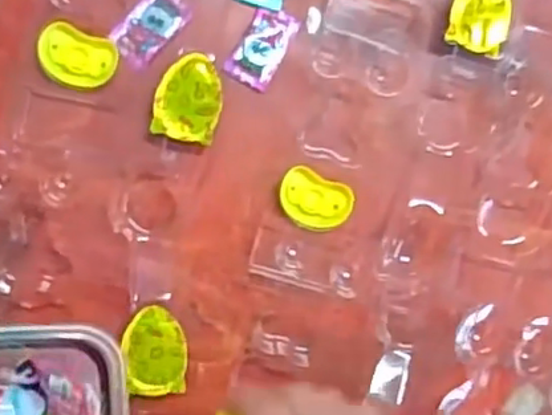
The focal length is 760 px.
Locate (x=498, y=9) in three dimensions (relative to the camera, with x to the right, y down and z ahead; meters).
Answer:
(0.143, -0.127, 0.495)

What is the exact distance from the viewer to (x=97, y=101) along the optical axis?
46.5 centimetres

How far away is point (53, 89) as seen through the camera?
45.8 cm

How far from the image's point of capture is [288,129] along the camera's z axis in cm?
48.9

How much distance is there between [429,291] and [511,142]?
115 mm

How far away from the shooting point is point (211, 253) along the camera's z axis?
1.575 feet

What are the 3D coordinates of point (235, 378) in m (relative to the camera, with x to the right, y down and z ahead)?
(-0.025, 0.107, 0.477)

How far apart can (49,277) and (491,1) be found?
32.8 centimetres

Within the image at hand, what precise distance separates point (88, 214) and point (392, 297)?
0.197 meters

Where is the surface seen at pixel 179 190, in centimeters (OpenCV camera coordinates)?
(-6.1, -1.1, 48.1)

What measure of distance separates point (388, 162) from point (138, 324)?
0.189m

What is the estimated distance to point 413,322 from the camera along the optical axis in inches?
19.10

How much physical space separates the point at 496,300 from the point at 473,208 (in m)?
0.063

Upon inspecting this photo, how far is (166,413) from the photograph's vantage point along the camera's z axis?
462 millimetres

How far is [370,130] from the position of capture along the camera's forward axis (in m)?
0.498

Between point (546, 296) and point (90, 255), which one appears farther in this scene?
point (546, 296)

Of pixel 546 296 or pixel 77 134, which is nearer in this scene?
pixel 77 134

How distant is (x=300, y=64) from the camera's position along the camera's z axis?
0.488m

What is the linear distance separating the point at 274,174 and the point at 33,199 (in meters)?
0.148

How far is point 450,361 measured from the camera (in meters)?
0.483
